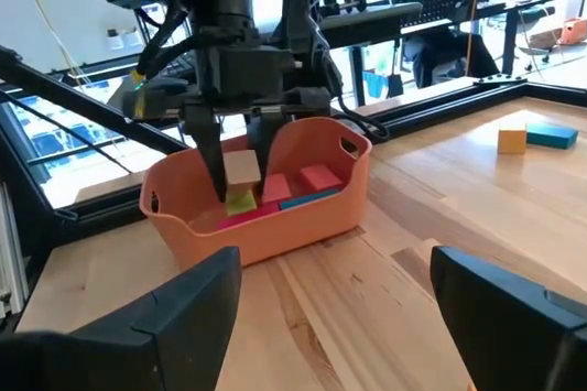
How far would my fingertips travel in a straight line to get to the orange bin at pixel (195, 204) (cm)? Tell me briefly.
Answer: Distance from the fingertips to the orange bin: 32.1 centimetres.
What forward advance puts the fingertips level with the orange block at pixel (319, 180) (cm)? Use a full sentence.
Answer: Only counting the approach direction, the orange block at pixel (319, 180) is forward of the fingertip plane by 26.6 centimetres.
